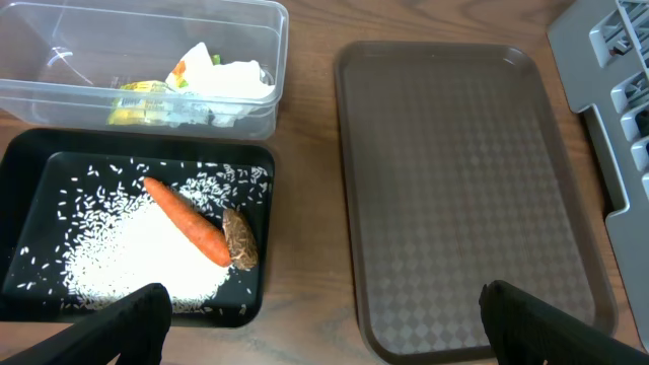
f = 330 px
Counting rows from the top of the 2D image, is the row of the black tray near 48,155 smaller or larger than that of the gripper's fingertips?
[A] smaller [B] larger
A
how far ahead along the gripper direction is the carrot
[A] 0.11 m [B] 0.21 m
B
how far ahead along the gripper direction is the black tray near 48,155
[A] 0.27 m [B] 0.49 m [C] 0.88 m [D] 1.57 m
A
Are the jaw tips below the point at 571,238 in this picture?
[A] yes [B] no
A
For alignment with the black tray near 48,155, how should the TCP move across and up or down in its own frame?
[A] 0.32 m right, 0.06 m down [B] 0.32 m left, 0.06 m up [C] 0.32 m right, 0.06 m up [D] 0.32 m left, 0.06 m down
D
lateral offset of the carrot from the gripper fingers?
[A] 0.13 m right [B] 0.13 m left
B
